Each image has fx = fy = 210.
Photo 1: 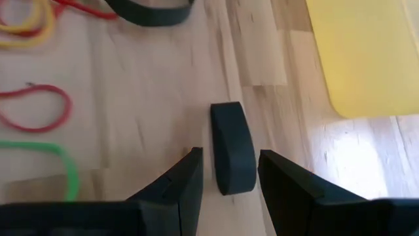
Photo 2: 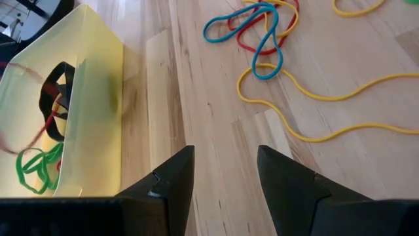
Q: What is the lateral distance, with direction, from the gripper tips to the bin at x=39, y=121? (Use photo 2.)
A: left: 27.5 centimeters
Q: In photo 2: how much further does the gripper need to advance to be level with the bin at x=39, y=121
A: roughly 20.5 centimeters
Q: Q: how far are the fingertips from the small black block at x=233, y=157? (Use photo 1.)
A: roughly 0.9 centimeters
